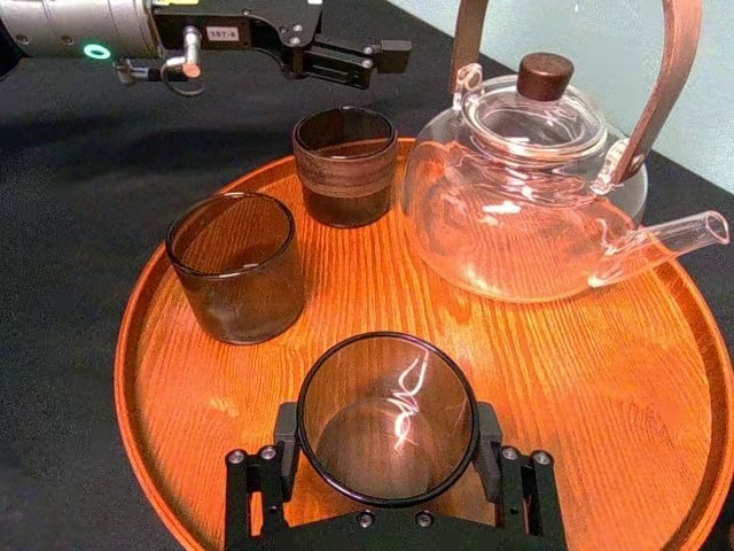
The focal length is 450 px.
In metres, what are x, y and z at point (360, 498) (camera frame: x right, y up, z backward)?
(-0.003, -0.075, -0.156)

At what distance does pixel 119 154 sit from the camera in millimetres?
397

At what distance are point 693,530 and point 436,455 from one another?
0.10 metres

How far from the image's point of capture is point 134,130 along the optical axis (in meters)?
0.42

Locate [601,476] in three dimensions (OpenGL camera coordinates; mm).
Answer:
(105, -88, -204)

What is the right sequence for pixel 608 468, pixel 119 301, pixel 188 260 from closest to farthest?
pixel 608 468, pixel 188 260, pixel 119 301

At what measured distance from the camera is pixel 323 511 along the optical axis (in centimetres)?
18.7

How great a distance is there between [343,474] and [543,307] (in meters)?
0.16

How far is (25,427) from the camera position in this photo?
8.91 inches

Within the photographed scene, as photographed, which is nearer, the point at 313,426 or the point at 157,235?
the point at 313,426

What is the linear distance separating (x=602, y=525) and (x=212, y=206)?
9.61 inches

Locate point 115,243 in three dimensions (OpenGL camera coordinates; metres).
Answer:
(-0.181, 0.027, -0.319)

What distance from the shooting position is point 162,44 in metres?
0.27

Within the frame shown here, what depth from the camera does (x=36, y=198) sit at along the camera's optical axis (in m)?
0.35

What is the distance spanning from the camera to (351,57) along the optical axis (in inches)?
10.25

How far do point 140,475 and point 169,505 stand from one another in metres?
0.02

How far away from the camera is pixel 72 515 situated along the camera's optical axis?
0.650 feet

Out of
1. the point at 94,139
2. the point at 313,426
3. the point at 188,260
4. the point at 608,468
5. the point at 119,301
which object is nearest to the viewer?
the point at 313,426

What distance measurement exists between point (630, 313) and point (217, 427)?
0.790ft

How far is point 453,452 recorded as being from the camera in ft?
0.59

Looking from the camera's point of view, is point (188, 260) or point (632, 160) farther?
point (188, 260)
